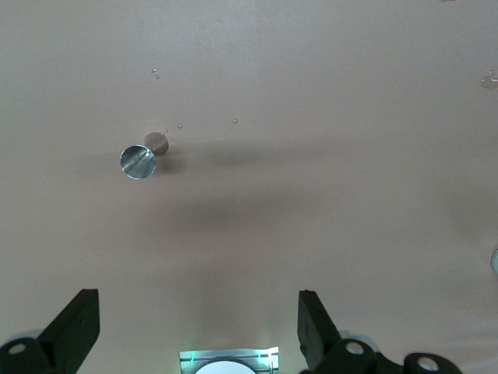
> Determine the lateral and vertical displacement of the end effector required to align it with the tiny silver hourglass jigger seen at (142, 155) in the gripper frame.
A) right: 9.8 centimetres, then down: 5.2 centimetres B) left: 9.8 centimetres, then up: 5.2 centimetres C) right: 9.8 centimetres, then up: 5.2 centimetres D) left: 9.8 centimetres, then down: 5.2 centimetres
B
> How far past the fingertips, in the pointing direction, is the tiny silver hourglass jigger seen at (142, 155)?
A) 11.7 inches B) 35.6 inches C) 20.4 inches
A
